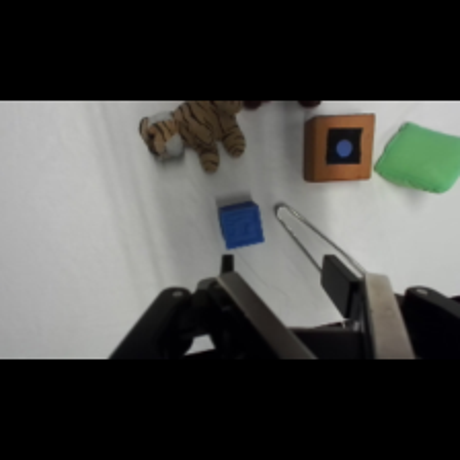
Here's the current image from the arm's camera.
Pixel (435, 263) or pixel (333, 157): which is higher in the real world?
It's pixel (333, 157).

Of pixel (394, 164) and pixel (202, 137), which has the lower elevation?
Pixel (394, 164) is lower.

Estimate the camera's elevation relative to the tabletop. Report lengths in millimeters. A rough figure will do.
The camera is at 396 millimetres.

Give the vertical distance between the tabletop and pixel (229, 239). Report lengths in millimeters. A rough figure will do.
Its height is 51 millimetres.

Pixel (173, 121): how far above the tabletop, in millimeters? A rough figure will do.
It's 46 millimetres up.

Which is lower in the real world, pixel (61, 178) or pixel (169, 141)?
Pixel (61, 178) is lower.

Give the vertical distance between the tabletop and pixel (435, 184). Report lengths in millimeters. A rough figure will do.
It's 58 millimetres up.

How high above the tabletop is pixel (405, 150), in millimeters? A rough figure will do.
It's 27 millimetres up.

